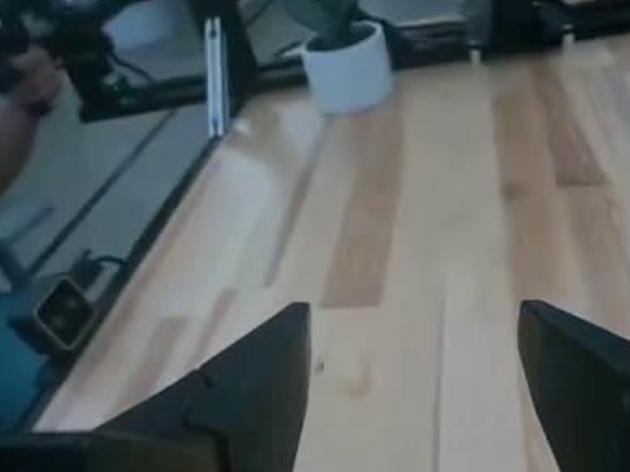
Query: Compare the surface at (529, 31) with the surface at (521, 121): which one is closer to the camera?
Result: The surface at (521, 121)
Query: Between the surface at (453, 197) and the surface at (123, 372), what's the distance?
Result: About 0.288 m
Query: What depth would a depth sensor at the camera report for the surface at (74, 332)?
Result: About 0.414 m
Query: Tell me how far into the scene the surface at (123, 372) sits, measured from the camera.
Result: About 0.387 m
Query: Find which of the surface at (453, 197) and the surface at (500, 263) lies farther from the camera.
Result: The surface at (453, 197)
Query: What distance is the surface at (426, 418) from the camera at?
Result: About 0.288 m
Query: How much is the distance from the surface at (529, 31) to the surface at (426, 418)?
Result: About 0.506 m
